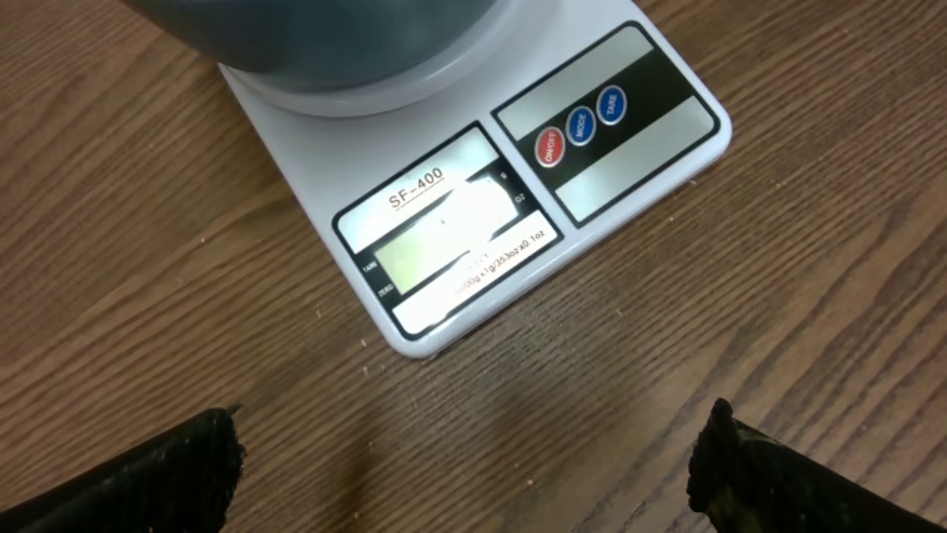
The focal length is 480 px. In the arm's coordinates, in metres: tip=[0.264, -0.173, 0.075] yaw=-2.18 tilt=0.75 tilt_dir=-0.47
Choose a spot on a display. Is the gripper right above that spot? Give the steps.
Display: at (444, 236)
Spot straight below the gripper: (501, 425)
Offset right in the picture ≈ -0.019 m
Offset up in the picture ≈ 0.066 m
Picture right, in the arm's axes = (cos(yaw), sin(yaw)) = (cos(-2.18), sin(-2.18)) = (-0.572, -0.820)
Picture up, in the arm's axes = (-sin(yaw), cos(yaw)) = (0.820, -0.572)
Move = offset right × picture right + offset up × picture up = -0.019 × (-0.572, -0.820) + 0.066 × (0.820, -0.572) = (0.065, -0.022) m
Target = tip + move = (0.264, -0.173) + (0.065, -0.022) = (0.329, -0.195) m
Length of the move = √(0.065² + (-0.022)²) = 0.069 m
Lined up (within 0.02 m)? 0.069 ≥ 0.02, so no
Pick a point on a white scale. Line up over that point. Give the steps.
White scale: at (623, 163)
Spot straight below the gripper: (501, 425)
Offset right in the picture ≈ 0.047 m
Offset up in the picture ≈ 0.092 m
Picture right, in the arm's axes = (cos(yaw), sin(yaw)) = (cos(-2.18), sin(-2.18)) = (-0.572, -0.820)
Picture up, in the arm's axes = (-sin(yaw), cos(yaw)) = (0.820, -0.572)
Move = offset right × picture right + offset up × picture up = 0.047 × (-0.572, -0.820) + 0.092 × (0.820, -0.572) = (0.049, -0.091) m
Target = tip + move = (0.264, -0.173) + (0.049, -0.091) = (0.313, -0.264) m
Length of the move = √(0.049² + (-0.091)²) = 0.103 m
Lined up before moving (within 0.02 m)? 0.103 ≥ 0.02, so no
